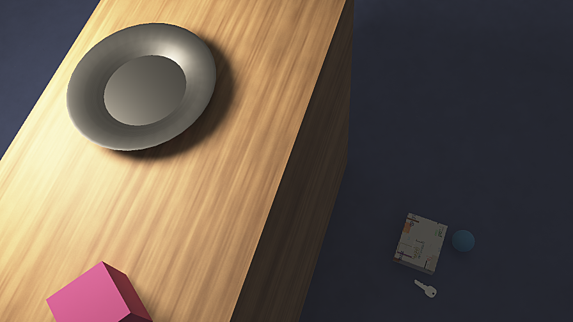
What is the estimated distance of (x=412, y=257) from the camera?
0.88 meters

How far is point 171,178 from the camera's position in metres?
0.46

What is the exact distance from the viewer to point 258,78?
50.1 centimetres

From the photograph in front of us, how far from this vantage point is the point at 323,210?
82.8 centimetres

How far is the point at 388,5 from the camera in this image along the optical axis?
1178 millimetres

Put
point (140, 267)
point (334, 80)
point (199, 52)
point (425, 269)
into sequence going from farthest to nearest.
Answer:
point (425, 269)
point (334, 80)
point (199, 52)
point (140, 267)

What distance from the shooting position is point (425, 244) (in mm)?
890

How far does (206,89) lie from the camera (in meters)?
0.48

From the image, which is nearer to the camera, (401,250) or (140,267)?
(140,267)

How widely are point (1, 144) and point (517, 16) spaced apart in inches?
48.33

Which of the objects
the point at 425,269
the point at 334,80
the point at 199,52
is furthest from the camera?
the point at 425,269

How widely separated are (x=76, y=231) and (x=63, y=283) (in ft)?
0.16

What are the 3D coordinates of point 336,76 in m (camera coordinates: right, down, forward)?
(0.062, -0.105, 0.602)

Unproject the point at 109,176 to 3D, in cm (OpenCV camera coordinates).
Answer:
(-17.1, 1.5, 46.7)

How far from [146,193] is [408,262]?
0.57 m

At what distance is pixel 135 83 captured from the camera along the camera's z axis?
1.666 feet

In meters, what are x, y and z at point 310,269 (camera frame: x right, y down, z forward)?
(0.043, 0.193, 0.858)

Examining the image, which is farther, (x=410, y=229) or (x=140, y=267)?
(x=410, y=229)

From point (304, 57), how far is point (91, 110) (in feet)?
0.74

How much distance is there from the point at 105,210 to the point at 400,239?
0.59m

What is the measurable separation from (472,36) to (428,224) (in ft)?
1.60

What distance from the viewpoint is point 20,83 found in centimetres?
117.9
